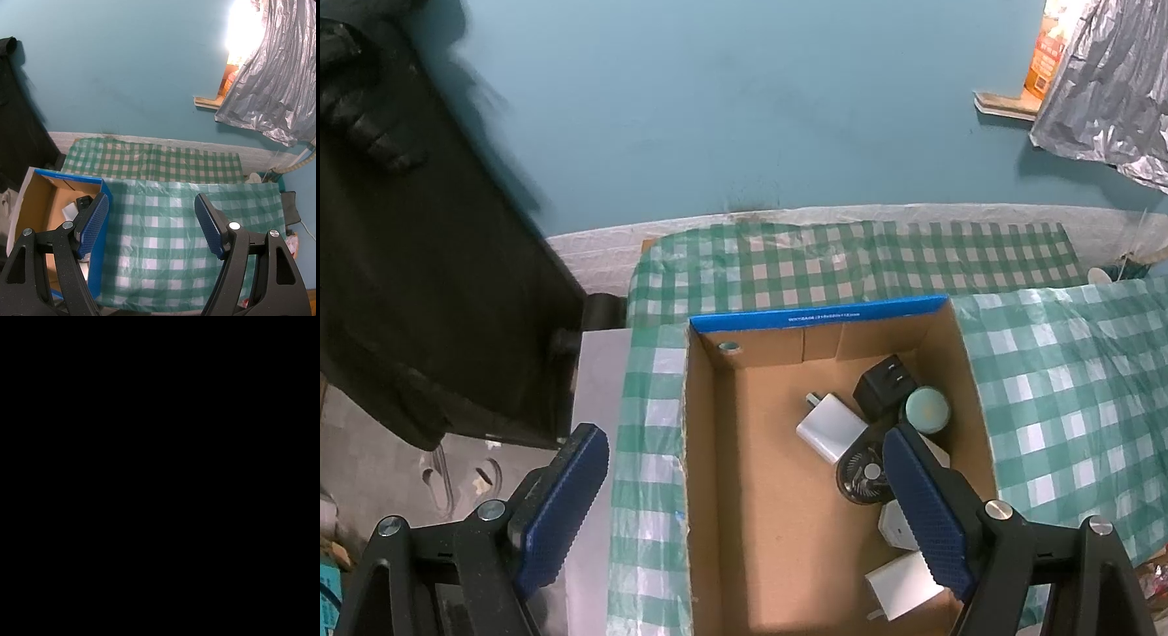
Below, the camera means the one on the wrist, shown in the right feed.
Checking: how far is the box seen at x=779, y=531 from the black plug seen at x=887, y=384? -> Around 168 mm.
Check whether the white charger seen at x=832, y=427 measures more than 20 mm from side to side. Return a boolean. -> True
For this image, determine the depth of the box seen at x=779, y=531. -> Around 334 mm.
